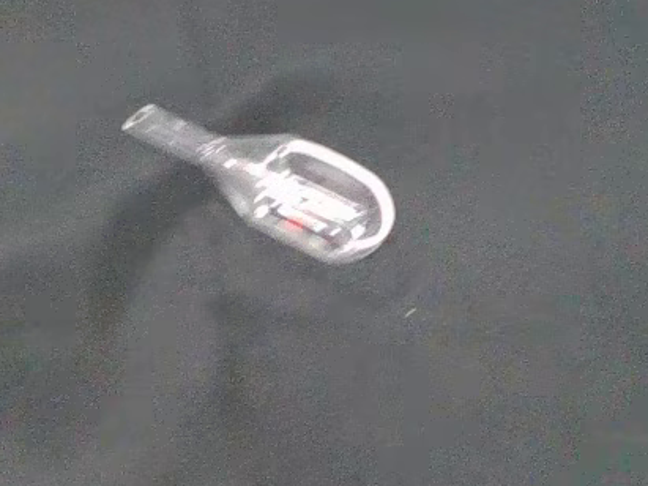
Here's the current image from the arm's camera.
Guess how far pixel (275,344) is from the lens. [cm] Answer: 32.9 cm
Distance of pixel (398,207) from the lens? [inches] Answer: 14.7 in
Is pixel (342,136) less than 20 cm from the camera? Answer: nope
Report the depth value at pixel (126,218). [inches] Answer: 13.7 in
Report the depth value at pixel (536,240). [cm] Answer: 37.7 cm
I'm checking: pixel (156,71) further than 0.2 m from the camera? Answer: yep
